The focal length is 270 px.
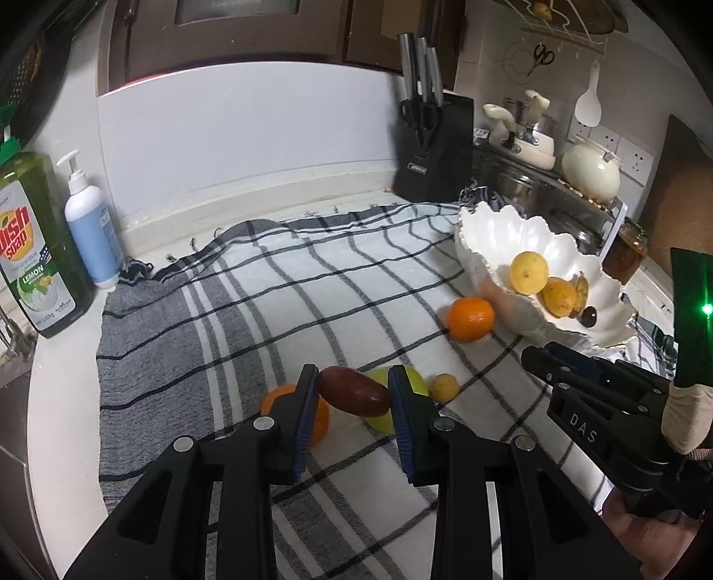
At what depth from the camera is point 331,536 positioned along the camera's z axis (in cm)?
12.5

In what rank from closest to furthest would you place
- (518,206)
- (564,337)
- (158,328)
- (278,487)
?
(278,487) → (564,337) → (158,328) → (518,206)

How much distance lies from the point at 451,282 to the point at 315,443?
0.815 feet

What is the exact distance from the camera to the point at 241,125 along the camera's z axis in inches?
12.28

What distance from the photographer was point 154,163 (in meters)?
0.267

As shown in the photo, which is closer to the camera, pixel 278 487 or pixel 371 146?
pixel 278 487

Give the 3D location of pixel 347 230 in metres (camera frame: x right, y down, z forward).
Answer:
(-0.008, -0.105, 0.387)

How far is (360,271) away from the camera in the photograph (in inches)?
12.66

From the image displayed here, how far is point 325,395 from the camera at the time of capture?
11.0cm

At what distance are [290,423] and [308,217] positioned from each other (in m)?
0.372

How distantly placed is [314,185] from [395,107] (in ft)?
0.763

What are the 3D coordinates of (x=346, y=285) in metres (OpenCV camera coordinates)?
(-0.007, -0.019, 0.301)

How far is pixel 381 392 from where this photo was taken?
0.355 ft

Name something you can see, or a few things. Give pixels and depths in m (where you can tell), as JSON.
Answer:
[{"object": "checked cloth", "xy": [268, 286], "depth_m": 0.287}, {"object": "knife block", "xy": [435, 147], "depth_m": 0.419}, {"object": "small yellow fruit", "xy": [446, 387], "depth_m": 0.198}, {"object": "pump bottle", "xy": [92, 232]}, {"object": "kettle", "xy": [591, 167]}, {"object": "green apple", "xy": [417, 379]}]

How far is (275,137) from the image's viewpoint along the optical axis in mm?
357

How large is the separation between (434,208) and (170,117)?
1.454 feet

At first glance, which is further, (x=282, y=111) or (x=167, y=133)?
(x=282, y=111)

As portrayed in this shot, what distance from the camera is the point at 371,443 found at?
177 millimetres
